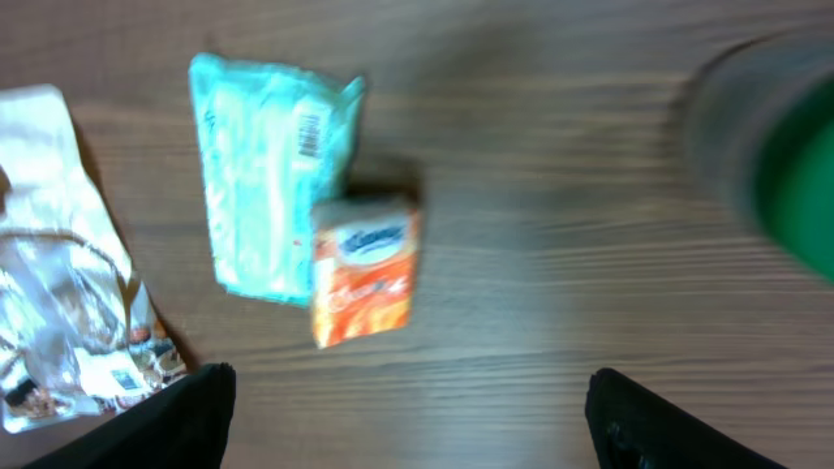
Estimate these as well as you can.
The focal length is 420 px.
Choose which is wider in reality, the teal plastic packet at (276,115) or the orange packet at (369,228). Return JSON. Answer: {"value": "teal plastic packet"}
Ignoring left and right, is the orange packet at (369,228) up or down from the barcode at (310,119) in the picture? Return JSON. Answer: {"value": "down"}
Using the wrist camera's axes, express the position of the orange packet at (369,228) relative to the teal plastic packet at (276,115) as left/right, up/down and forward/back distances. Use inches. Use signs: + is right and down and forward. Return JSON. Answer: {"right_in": 1.7, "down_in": 2.1, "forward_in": 0.0}
